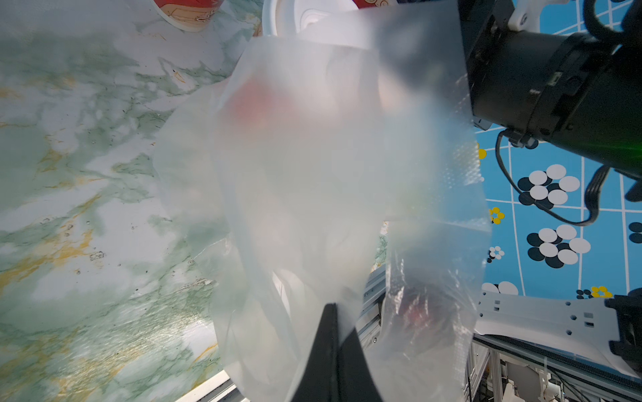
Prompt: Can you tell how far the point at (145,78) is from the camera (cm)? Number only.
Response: 22.8

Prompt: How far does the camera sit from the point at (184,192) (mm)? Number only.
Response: 244

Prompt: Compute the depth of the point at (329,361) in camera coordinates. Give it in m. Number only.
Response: 0.065

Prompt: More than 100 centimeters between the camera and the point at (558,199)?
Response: No.

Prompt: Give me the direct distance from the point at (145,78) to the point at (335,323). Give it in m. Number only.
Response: 0.285

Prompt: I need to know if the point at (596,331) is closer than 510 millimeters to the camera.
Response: Yes.

